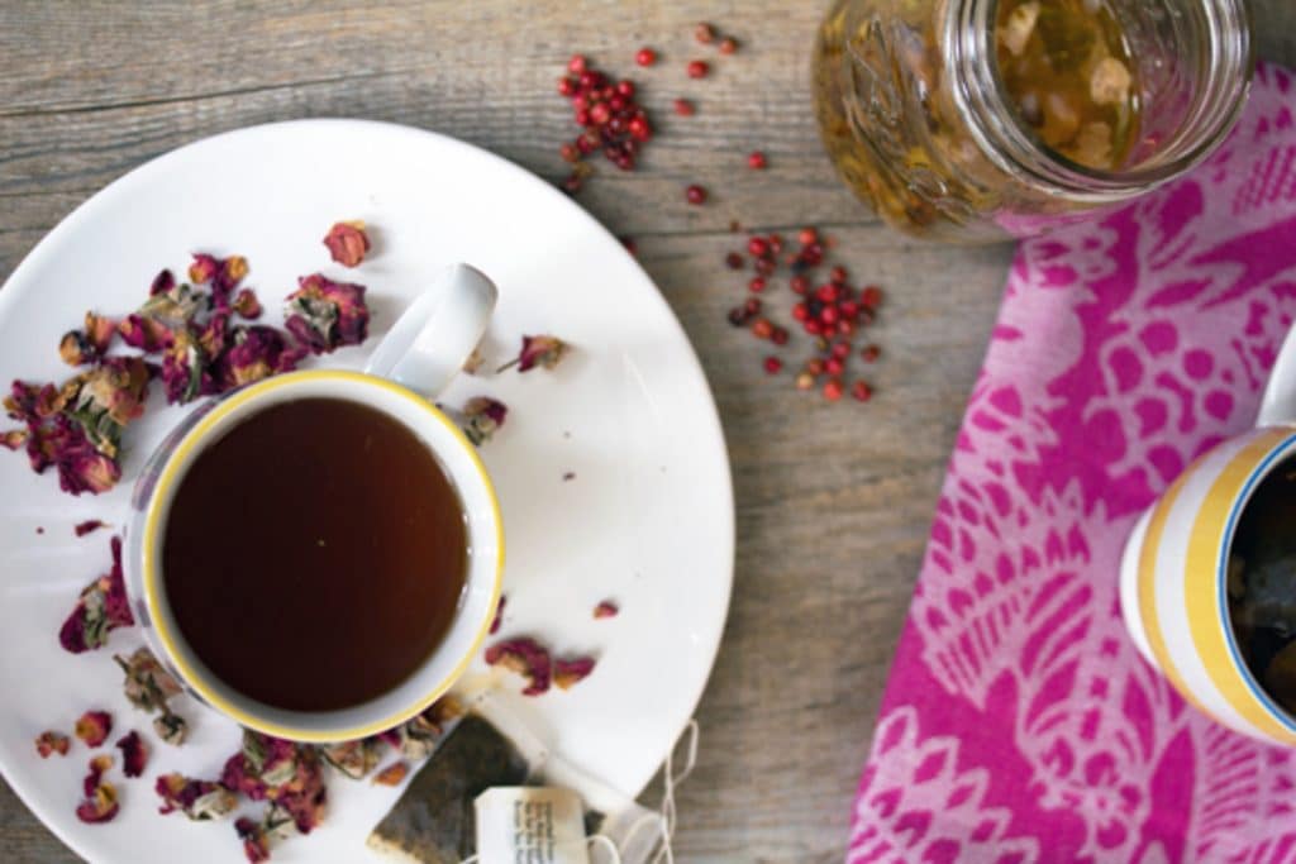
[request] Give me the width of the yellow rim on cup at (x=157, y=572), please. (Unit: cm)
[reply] Around 8.8 centimeters across.
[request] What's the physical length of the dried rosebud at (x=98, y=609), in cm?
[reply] 3.2 centimeters, roughly.
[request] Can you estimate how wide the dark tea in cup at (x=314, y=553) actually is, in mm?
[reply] Around 77 millimeters across.
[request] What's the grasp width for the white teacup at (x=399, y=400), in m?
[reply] 0.087 meters, roughly.
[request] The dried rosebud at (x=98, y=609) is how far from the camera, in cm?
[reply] 47.9 centimeters, roughly.
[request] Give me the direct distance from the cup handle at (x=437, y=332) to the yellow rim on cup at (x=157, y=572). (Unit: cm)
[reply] Just about 9.0 centimeters.
